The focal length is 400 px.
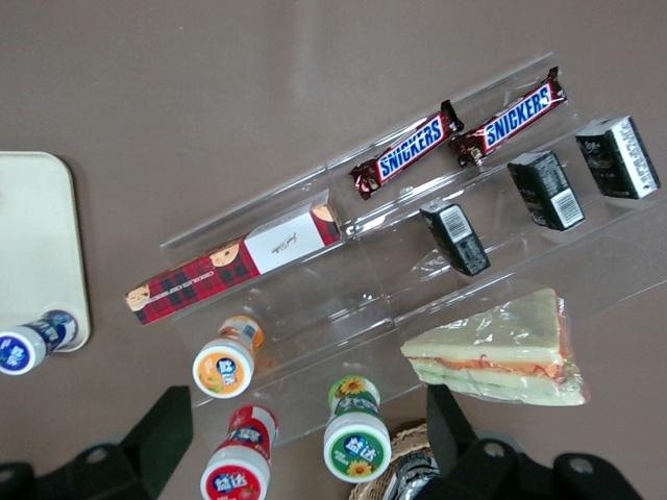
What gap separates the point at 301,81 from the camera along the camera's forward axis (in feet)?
1.584

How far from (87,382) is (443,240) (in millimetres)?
532

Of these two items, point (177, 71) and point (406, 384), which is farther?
point (177, 71)

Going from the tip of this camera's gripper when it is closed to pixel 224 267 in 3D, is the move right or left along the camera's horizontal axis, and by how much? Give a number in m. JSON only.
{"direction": "left", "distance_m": 0.107}

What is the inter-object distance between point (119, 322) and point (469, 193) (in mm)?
498

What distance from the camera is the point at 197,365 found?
372 mm

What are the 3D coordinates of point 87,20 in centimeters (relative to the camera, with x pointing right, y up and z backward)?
(-29.8, 27.4, -47.2)

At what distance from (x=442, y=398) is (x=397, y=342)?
27.5 centimetres

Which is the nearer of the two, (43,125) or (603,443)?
(43,125)

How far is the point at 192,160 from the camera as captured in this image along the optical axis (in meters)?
0.504

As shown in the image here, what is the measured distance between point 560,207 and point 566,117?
0.588 ft

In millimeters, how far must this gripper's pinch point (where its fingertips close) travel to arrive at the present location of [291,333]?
387

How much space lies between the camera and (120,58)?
1.576 ft

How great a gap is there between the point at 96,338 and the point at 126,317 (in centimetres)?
5.5

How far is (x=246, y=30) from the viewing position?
1.549 ft

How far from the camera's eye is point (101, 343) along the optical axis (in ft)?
1.820

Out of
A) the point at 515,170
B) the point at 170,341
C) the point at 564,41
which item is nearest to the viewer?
the point at 515,170

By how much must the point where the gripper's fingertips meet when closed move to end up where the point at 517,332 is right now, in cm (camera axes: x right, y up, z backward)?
(15.1, -1.2, -16.1)

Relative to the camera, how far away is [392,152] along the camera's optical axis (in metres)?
0.450

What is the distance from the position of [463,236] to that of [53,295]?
533mm

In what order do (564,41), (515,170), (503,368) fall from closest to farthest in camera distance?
1. (503,368)
2. (515,170)
3. (564,41)

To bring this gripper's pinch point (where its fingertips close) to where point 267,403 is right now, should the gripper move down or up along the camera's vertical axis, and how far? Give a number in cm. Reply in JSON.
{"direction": "down", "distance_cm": 10.3}

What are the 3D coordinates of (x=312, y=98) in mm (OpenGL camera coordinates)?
(-32, 185, -487)

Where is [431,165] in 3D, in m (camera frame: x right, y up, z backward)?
(0.116, 0.105, -0.494)

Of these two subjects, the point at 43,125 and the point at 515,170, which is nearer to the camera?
the point at 515,170

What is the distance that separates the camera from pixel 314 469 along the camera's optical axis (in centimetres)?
59.1

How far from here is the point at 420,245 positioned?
517 millimetres
